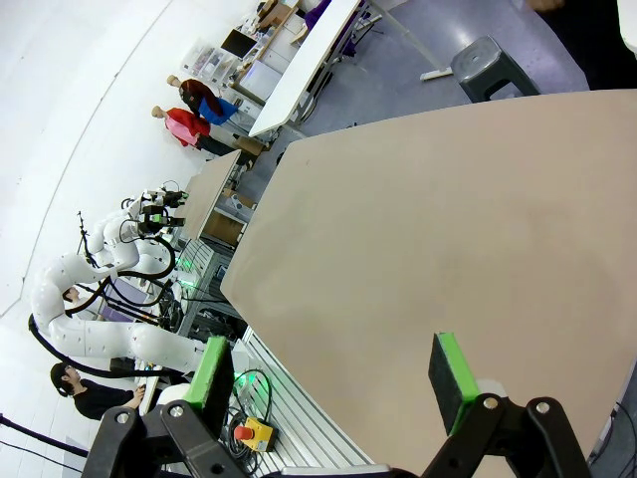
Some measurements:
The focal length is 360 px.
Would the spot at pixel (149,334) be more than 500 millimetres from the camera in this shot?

Yes

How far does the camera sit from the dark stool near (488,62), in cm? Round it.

125 centimetres

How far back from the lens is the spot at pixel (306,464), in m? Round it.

0.72 metres

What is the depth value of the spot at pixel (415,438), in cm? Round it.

41 centimetres

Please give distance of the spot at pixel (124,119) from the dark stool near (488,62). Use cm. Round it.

411 centimetres

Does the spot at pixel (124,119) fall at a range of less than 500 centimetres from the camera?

Yes

